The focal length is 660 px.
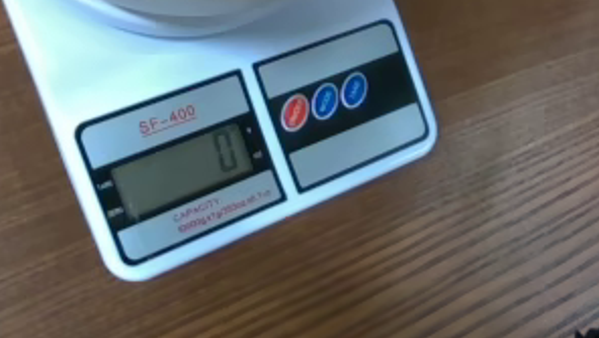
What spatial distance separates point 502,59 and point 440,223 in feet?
0.297

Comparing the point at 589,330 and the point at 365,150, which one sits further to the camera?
the point at 589,330

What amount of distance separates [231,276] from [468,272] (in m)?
0.110

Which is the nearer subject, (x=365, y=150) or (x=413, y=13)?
(x=365, y=150)

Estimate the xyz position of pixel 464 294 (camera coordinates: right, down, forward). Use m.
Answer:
(0.074, 0.056, 0.302)

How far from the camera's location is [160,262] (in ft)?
0.806

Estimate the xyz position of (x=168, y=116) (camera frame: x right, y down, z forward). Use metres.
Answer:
(-0.050, -0.020, 0.247)

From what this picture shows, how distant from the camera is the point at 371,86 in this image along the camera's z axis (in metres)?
0.279

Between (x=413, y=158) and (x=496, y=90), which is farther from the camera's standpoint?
(x=496, y=90)

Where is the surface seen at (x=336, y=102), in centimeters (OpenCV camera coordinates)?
(1.5, -2.8, 27.3)

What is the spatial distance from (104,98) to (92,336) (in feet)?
0.294

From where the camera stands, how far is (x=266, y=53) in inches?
10.31

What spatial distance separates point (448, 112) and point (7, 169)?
0.194 m

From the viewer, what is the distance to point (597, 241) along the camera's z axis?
33.1 centimetres

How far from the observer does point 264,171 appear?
26.2 centimetres

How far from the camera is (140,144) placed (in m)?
0.243

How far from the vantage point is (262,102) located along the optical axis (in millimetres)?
261

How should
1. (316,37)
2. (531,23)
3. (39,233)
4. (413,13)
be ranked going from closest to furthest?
(39,233), (316,37), (413,13), (531,23)

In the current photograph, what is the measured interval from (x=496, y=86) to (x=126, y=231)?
0.191m

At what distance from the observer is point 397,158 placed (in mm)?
284

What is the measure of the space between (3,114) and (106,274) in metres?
0.073

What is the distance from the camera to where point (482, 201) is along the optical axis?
1.023 feet

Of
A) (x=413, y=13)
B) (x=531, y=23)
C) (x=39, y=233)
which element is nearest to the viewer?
(x=39, y=233)
